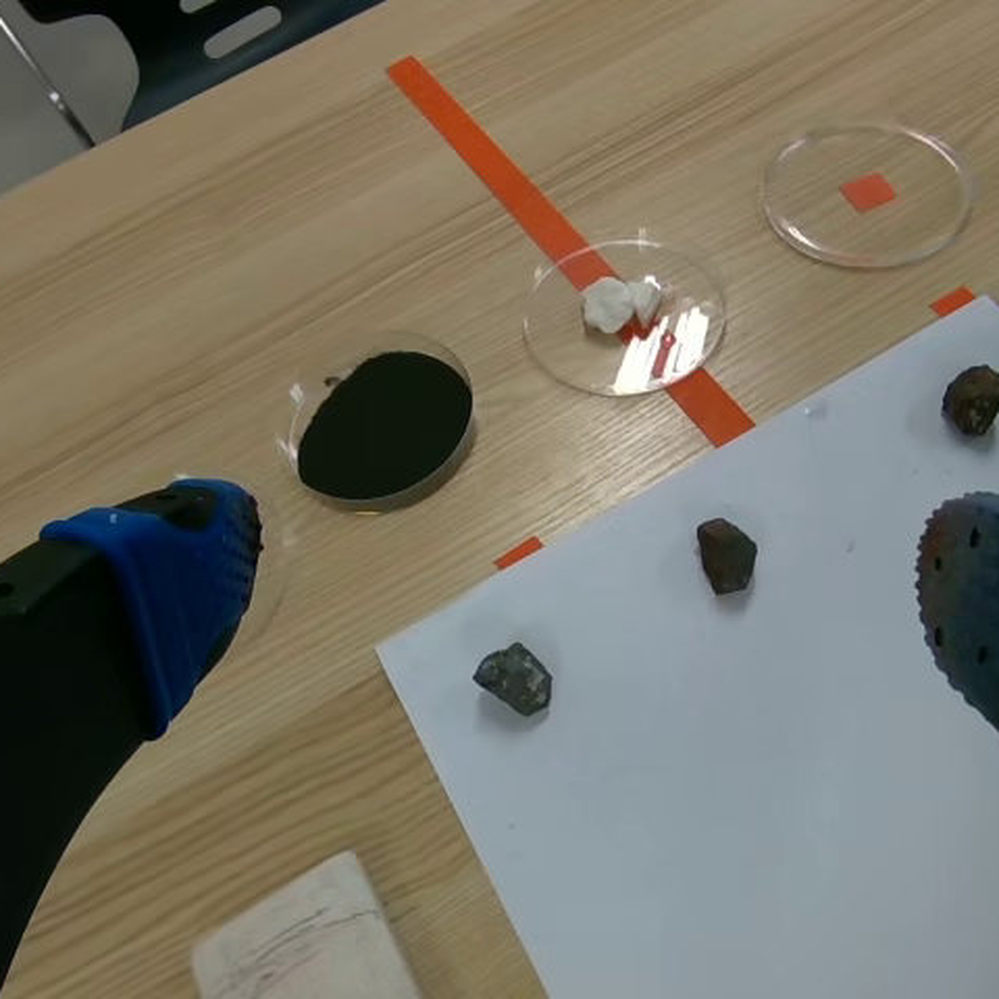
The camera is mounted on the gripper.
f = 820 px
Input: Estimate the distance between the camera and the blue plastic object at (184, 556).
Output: Maybe 97 millimetres.
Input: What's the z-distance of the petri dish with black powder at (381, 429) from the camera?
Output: The petri dish with black powder at (381, 429) sits about 359 millimetres away.
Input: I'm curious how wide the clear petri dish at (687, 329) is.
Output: The clear petri dish at (687, 329): about 90 millimetres.
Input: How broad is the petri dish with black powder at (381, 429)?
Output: 85 millimetres wide.
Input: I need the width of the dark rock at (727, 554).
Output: Approximately 20 millimetres.
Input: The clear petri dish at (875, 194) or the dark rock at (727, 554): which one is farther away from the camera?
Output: The clear petri dish is deeper.
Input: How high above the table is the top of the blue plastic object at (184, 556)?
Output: It reaches 222 millimetres.
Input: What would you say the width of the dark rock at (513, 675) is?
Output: 18 millimetres wide.
